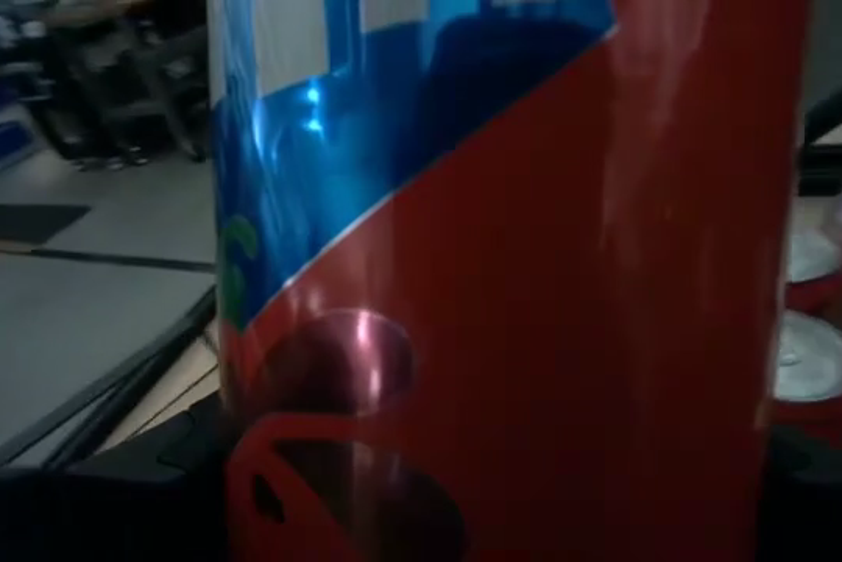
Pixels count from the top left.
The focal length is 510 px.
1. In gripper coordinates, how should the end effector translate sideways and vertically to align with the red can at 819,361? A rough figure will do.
You'd move 17 cm to the right and 5 cm down.
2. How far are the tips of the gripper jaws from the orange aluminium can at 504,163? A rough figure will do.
The gap is 7 cm.
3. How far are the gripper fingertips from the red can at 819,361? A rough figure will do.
Approximately 20 cm.
